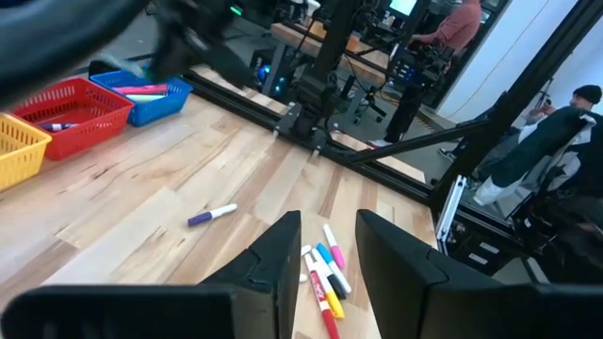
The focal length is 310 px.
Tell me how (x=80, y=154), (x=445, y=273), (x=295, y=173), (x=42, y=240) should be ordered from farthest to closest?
1. (x=295, y=173)
2. (x=80, y=154)
3. (x=42, y=240)
4. (x=445, y=273)

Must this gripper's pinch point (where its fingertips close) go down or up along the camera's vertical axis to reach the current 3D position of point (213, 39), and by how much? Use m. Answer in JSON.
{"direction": "up", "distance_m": 0.173}

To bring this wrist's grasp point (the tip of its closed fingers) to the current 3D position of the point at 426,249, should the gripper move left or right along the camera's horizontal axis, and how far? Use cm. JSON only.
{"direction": "right", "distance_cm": 2.0}

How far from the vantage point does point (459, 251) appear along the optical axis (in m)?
0.767

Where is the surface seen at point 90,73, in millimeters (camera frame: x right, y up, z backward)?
(-452, 210, -642)

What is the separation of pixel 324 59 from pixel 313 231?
35.4 centimetres

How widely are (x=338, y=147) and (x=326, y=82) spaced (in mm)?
181

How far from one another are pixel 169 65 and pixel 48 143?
207mm

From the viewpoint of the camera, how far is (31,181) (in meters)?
0.391

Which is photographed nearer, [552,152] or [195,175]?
[195,175]

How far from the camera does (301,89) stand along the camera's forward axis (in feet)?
2.233

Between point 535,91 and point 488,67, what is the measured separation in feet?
13.794

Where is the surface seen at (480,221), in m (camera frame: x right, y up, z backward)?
(0.432, -0.120, -0.737)

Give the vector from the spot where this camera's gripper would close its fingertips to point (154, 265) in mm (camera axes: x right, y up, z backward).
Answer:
(-190, -92, -255)

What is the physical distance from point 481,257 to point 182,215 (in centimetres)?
71.2

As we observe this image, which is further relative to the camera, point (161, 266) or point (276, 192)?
point (276, 192)

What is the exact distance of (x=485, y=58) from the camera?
403.7 centimetres

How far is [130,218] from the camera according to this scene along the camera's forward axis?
1.323 ft

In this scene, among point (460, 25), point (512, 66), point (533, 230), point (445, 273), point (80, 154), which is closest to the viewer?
point (445, 273)

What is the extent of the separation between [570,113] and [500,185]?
63.0 centimetres

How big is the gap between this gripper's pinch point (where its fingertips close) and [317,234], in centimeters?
41.7

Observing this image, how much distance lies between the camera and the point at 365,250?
95 millimetres

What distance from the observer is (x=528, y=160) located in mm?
2132

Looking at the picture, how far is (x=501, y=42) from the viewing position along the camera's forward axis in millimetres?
3878

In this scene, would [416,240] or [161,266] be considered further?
[161,266]

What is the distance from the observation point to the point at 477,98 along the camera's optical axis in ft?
13.903

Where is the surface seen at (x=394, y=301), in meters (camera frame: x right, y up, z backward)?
(0.022, -0.032, -0.074)
